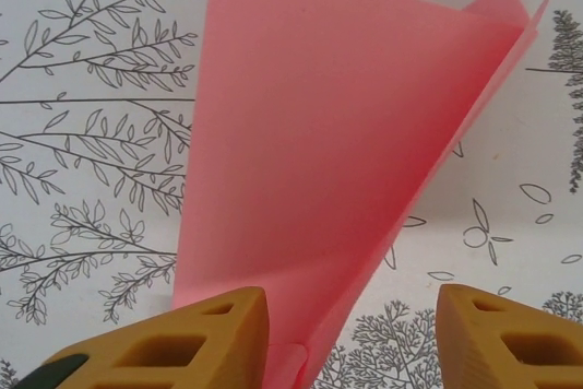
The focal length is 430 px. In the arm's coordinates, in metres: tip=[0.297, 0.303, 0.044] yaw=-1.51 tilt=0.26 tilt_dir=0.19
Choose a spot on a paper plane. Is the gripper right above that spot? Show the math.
Paper plane: at (318, 109)
Spot straight below the gripper: (355, 255)
Error right in the picture ~ -0.010 m
Error up in the picture ~ 0.041 m
Picture right, in the arm's axes = (cos(yaw), sin(yaw)) = (cos(-1.51), sin(-1.51)) = (0.061, -0.998)
Picture up, in the arm's axes = (-sin(yaw), cos(yaw)) = (0.998, 0.061)
Move = error right * picture right + error up * picture up = -0.010 * (0.061, -0.998) + 0.041 * (0.998, 0.061) = (0.040, 0.012) m
Goal = tip + move = (0.297, 0.303) + (0.040, 0.012) = (0.337, 0.315) m
Length of the move = sqrt(0.040**2 + 0.012**2) = 0.042 m
Lined up (within 0.02 m)? 0.042 >= 0.02, so no
